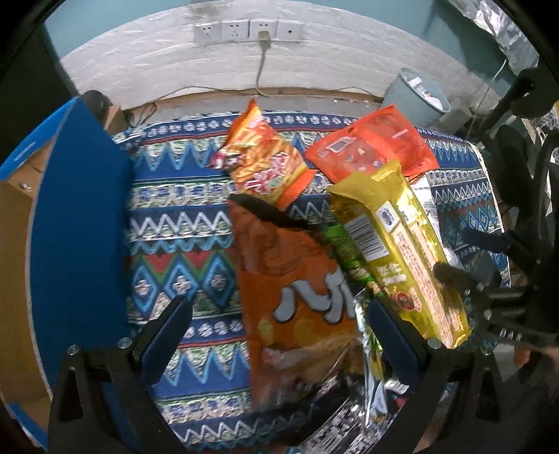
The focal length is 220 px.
Is the orange chip bag at x=297, y=300 or is the surface at x=225, y=181 the farther one from the camera? The surface at x=225, y=181
Of the two, the surface at x=277, y=414 and the surface at x=307, y=151, which one is farther back? The surface at x=307, y=151
The surface at x=157, y=145 further away than the surface at x=336, y=356? Yes
Camera-wise, the surface at x=240, y=181 or the surface at x=279, y=122, which is closer? The surface at x=240, y=181
